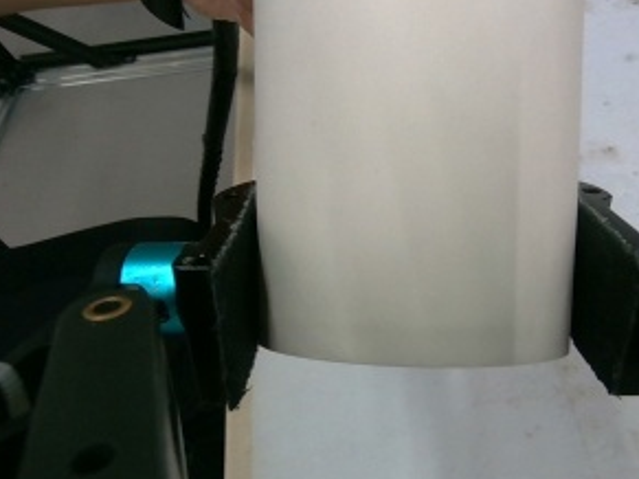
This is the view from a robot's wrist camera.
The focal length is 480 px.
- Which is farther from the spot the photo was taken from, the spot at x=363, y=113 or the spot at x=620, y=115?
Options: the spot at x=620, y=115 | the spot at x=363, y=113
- the spot at x=620, y=115
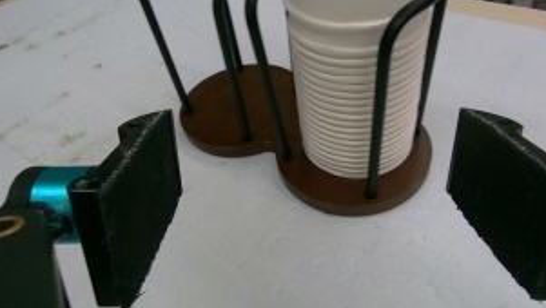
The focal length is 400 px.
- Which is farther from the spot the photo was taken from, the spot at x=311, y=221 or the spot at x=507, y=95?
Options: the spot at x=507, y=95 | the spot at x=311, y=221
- the spot at x=507, y=95
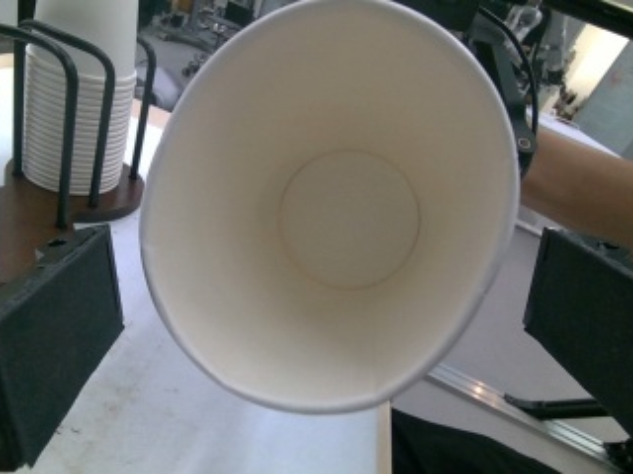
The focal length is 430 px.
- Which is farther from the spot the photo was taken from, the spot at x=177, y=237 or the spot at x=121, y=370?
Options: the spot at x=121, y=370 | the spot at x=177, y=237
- the spot at x=121, y=370
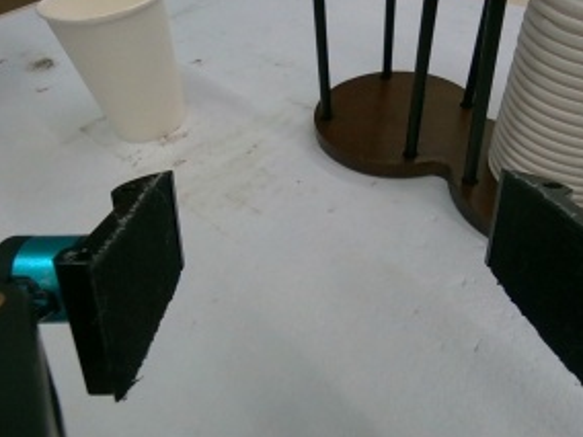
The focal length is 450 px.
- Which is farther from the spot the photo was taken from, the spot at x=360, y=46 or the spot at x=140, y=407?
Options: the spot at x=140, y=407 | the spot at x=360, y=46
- the spot at x=360, y=46
